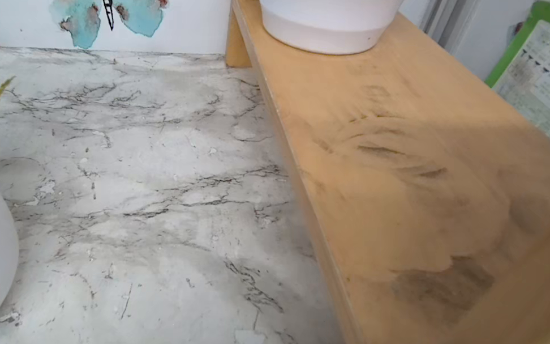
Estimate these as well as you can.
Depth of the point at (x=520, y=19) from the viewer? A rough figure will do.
41cm
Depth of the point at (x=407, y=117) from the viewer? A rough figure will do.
25cm
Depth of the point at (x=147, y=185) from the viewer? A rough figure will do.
26cm
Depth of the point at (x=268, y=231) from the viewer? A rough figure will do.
26cm
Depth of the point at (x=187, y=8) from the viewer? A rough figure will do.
40cm
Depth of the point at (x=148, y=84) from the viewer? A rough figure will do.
36cm
